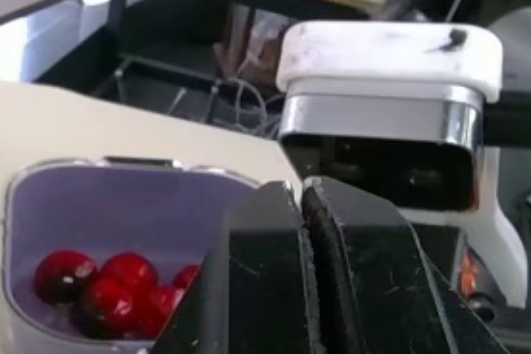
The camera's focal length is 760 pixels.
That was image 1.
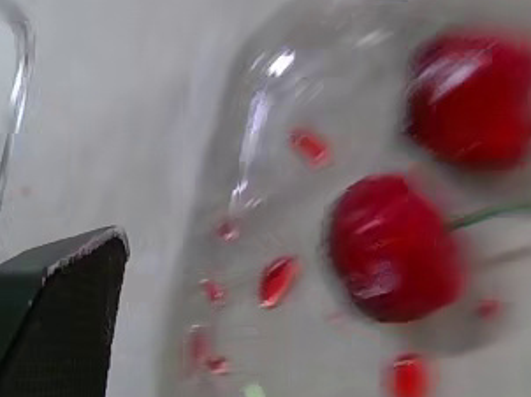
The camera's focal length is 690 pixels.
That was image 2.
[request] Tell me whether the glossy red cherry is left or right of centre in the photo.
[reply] right
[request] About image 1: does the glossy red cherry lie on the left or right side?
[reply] left
